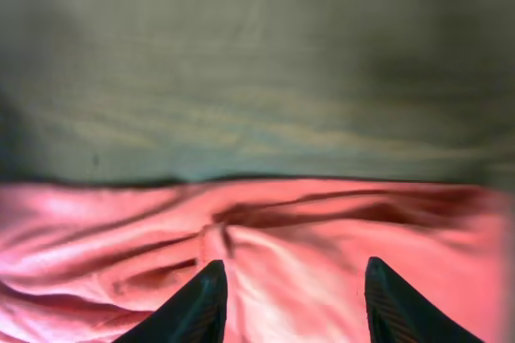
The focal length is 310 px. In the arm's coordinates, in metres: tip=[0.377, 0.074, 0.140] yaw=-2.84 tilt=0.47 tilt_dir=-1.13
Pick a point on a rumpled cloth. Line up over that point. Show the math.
Rumpled cloth: at (278, 229)
Where the gripper would land: (307, 222)
Gap right in the image ≈ -0.022 m
Gap up in the image ≈ -0.006 m
Image right, in the arm's axes = (cos(yaw), sin(yaw)) = (cos(-2.84), sin(-2.84)) = (-0.955, -0.297)
Image up, in the arm's axes = (-sin(yaw), cos(yaw)) = (0.297, -0.955)
Move = gap right * image right + gap up * image up = -0.022 * (-0.955, -0.297) + (-0.006) * (0.297, -0.955) = (0.019, 0.012) m
New position = tip + move = (0.377, 0.074) + (0.019, 0.012) = (0.396, 0.086) m
Distance to move = sqrt(0.019^2 + 0.012^2) = 0.022 m
Lined up already (within 0.02 m)? 0.022 >= 0.02, so no
